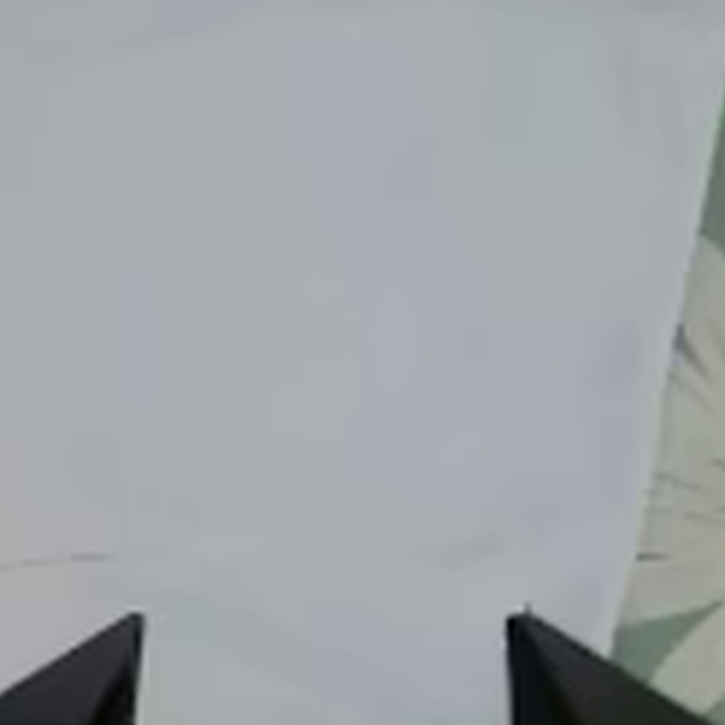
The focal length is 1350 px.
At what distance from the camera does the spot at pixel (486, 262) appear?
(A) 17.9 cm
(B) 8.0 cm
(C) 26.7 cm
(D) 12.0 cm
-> C
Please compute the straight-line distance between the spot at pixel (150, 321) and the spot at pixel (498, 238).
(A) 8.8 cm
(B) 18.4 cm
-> A
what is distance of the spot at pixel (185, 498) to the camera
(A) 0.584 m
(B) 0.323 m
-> B
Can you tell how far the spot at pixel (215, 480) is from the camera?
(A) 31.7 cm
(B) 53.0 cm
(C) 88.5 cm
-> A
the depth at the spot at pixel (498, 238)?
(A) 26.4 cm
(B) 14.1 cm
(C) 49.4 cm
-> A
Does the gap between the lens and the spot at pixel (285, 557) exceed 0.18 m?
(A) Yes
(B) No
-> A
